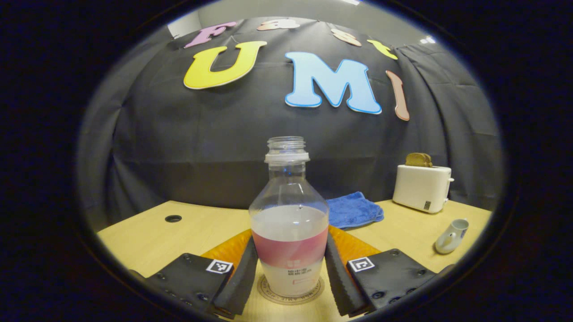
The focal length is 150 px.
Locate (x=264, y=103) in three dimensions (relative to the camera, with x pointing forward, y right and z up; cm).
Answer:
(44.1, -7.6, 22.9)

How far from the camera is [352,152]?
46.8 centimetres

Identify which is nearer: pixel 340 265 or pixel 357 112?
pixel 340 265

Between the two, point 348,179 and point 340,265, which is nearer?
point 340,265

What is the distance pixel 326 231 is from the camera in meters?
0.095

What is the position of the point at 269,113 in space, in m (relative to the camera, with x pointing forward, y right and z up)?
(0.444, -0.056, 0.187)

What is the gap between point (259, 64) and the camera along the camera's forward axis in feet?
1.417

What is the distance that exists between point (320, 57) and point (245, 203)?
2.426ft

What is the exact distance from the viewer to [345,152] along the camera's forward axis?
466 mm

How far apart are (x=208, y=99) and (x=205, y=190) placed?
384mm

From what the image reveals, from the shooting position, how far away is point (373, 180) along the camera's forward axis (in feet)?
1.591

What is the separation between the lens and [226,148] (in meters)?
0.442

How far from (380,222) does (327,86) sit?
55.8cm

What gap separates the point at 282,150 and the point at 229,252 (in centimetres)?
9.7

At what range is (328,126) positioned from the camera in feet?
1.498

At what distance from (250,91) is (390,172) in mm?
659

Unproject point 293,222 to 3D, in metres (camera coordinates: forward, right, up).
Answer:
(0.085, 0.005, -0.043)

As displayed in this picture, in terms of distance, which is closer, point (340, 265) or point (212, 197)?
point (340, 265)

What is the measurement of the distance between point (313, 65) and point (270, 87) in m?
0.215

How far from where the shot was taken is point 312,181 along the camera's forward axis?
468 millimetres

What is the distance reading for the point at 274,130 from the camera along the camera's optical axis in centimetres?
44.8
